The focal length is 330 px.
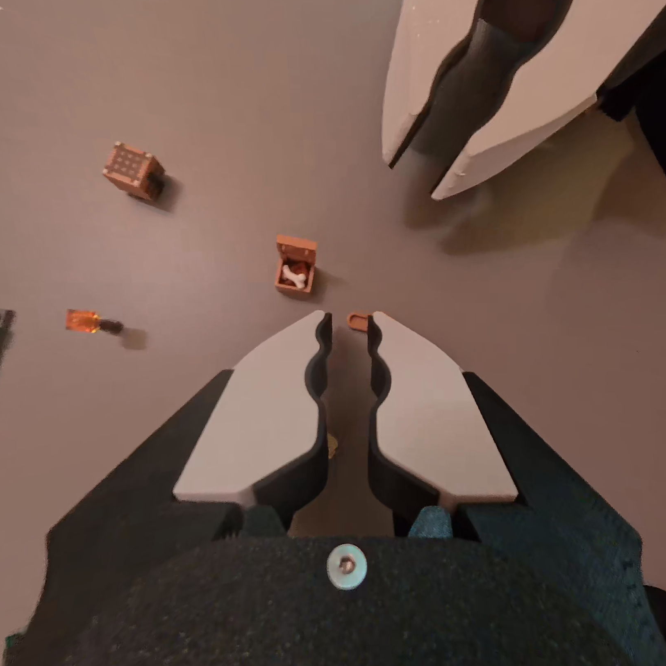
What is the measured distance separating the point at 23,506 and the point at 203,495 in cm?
14.1

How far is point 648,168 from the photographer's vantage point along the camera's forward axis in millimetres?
174

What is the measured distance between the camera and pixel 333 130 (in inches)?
6.64

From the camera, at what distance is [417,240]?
0.17 metres

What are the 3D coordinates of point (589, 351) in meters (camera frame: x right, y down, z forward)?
(0.134, 0.010, 0.163)

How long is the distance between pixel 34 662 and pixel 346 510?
0.12 m

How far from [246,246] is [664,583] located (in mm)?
266

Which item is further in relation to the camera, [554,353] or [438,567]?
[554,353]

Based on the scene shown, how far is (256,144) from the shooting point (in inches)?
6.55

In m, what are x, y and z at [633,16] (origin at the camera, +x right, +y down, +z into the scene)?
(0.086, -0.090, 0.090)

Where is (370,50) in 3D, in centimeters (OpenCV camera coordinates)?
(2.0, -14.7, 17.3)

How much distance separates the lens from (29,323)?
0.504 feet

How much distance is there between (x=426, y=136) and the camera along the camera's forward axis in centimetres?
17.1

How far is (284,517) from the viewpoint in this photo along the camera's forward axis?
72 millimetres

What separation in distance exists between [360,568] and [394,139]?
0.13 metres

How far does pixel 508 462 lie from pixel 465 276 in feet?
0.39

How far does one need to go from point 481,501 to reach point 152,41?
0.23 meters

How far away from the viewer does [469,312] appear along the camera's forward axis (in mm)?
163

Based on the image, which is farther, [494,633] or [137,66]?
[137,66]

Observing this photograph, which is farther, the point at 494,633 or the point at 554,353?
the point at 554,353

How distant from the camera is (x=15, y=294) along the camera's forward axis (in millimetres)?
155
